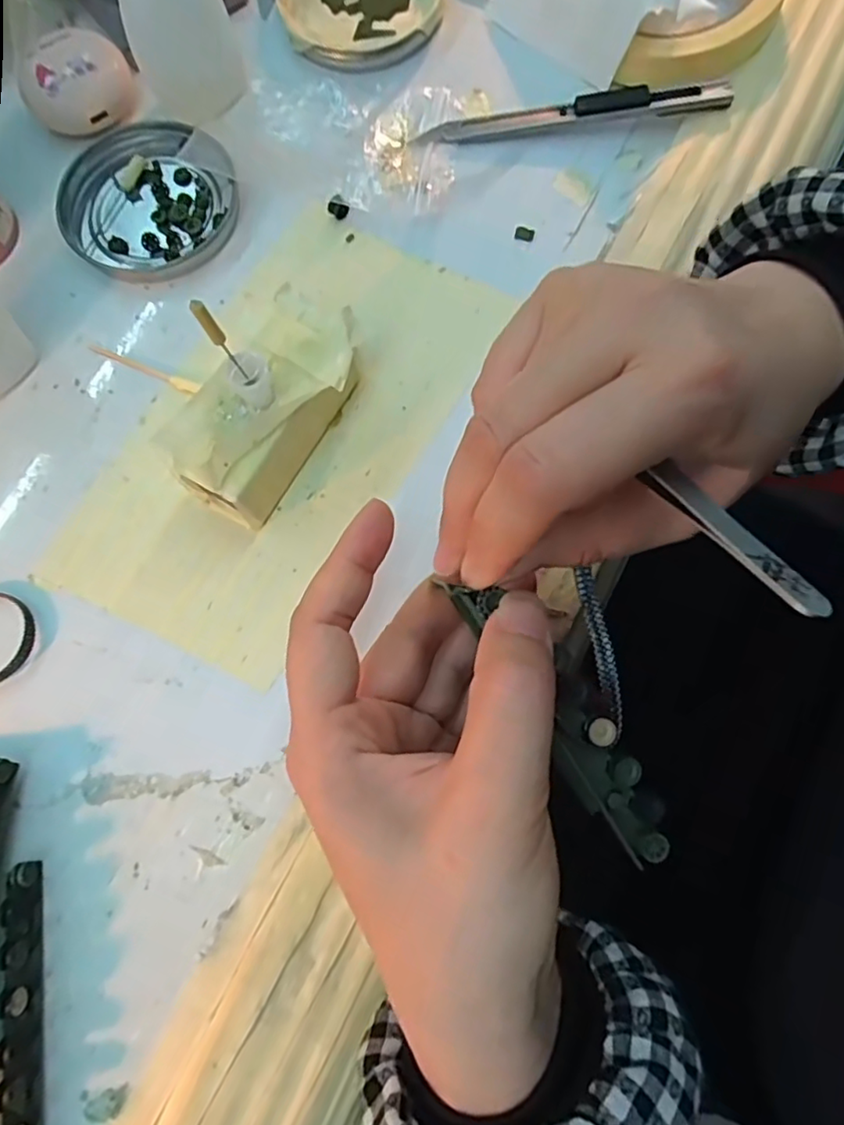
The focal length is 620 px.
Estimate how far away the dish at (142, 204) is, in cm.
28.0
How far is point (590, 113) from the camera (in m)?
0.273
